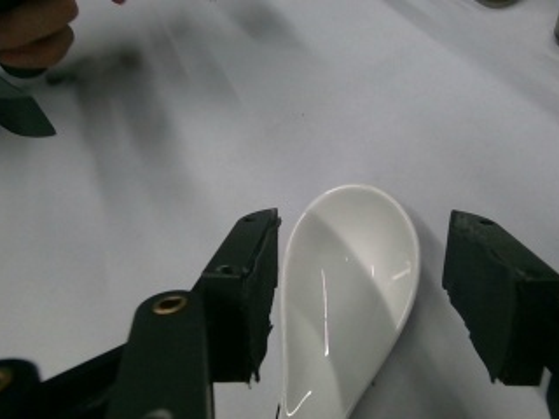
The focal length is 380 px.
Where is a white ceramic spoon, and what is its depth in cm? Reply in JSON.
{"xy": [346, 334], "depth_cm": 11.6}
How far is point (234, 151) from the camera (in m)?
0.172
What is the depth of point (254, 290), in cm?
7.1
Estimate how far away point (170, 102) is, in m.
0.201
